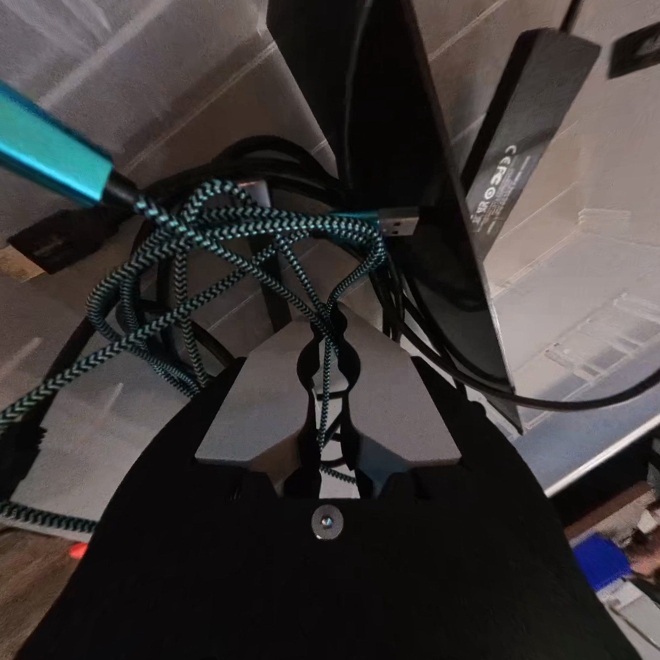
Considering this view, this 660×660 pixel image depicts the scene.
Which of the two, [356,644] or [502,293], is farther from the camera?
[502,293]

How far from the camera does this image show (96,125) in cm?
9.8

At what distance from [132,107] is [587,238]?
0.265 m

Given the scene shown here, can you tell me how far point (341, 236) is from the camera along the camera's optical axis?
0.284 ft

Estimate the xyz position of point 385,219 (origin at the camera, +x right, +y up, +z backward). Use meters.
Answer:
(0.017, 0.034, -0.085)

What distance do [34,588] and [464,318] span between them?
2.047m

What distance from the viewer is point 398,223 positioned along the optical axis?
0.087 m

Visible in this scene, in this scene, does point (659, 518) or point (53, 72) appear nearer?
point (53, 72)

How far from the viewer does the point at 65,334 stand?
127 millimetres

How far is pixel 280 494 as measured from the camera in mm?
76

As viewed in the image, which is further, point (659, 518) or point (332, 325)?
point (659, 518)

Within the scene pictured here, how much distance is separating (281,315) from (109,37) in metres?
0.115

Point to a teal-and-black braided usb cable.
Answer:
(250, 228)

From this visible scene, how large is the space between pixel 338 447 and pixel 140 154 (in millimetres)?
201

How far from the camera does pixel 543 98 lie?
86 mm

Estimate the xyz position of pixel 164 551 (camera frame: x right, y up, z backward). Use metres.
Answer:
(-0.028, -0.037, -0.047)

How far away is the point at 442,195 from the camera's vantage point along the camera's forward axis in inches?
2.82

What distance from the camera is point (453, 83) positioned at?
0.124 metres
